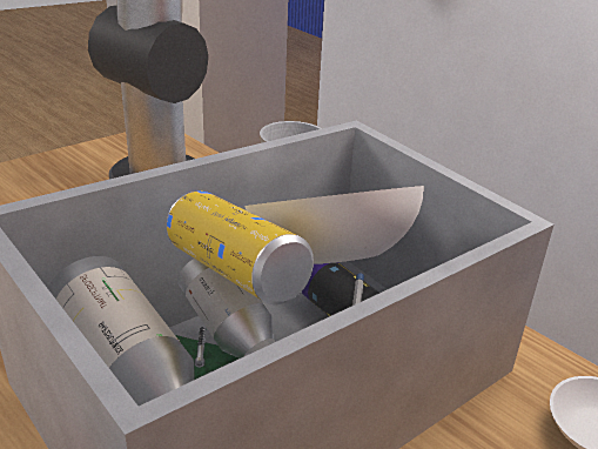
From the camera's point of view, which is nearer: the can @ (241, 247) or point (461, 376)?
That would be the can @ (241, 247).
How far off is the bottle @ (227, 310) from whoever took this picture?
Close to 21.5in.
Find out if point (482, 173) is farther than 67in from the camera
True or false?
false
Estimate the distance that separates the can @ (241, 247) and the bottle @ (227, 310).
About 3.6in apart.
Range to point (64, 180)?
Roughly 36.5in.
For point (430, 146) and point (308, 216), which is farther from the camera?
Point (430, 146) sits farther back.
